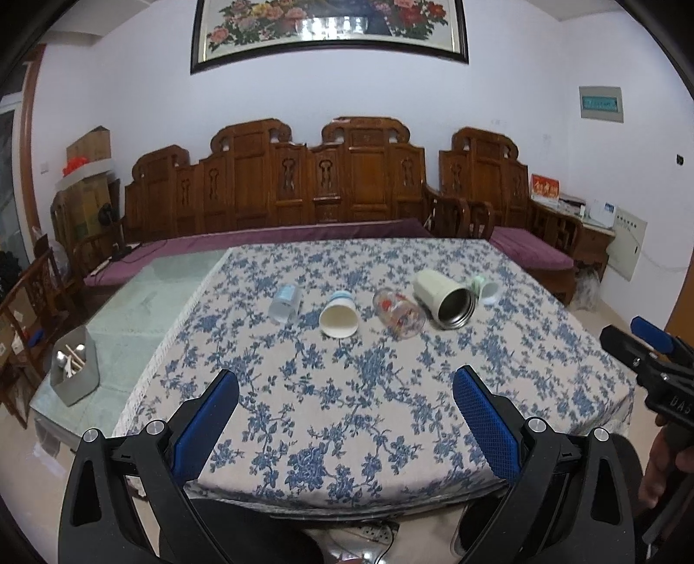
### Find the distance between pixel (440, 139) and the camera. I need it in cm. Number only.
139.8

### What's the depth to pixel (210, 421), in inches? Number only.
3.2

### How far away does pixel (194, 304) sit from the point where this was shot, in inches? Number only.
23.2

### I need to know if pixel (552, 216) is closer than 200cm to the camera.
Yes

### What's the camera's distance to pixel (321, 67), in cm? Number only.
117.0

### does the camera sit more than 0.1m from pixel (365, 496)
Yes

